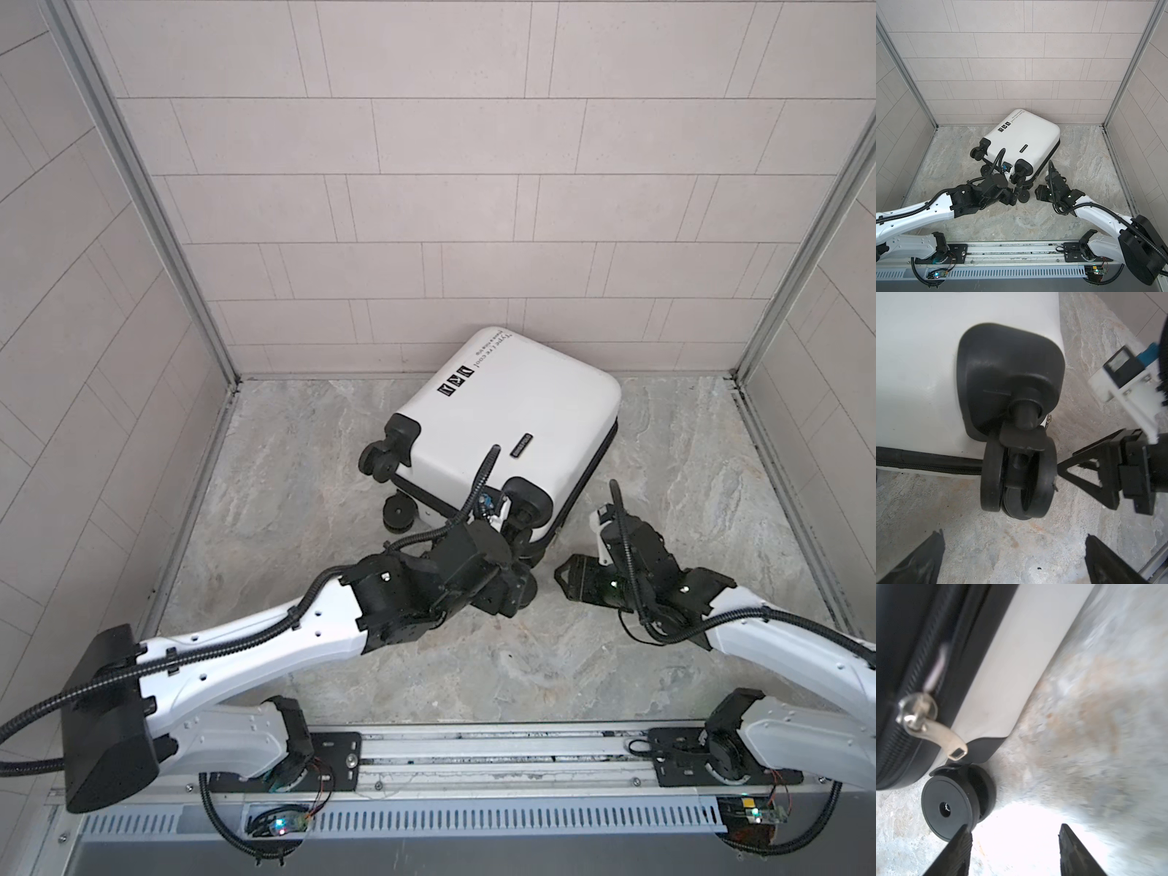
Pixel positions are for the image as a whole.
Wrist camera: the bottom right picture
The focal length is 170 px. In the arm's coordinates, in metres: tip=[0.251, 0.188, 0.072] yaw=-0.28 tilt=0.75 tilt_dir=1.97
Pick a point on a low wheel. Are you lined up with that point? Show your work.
Low wheel: at (949, 808)
Going straight down, the gripper lands at: (1044, 805)
Gap right in the picture ~ -0.074 m
Gap up in the picture ~ -0.002 m
Picture right, in the arm's axes = (cos(yaw), sin(yaw)) = (cos(-0.28), sin(-0.28)) = (0.961, -0.276)
Picture up, in the arm's axes = (-sin(yaw), cos(yaw)) = (0.276, 0.961)
Move = gap right * picture right + gap up * picture up = -0.074 * (0.961, -0.276) + (-0.002) * (0.276, 0.961) = (-0.072, 0.019) m
Target = tip + move = (0.251, 0.188) + (-0.072, 0.019) = (0.179, 0.207) m
Length of the move = sqrt((-0.072)**2 + 0.019**2) = 0.074 m
Lined up (within 0.02 m)? 0.074 >= 0.02, so no
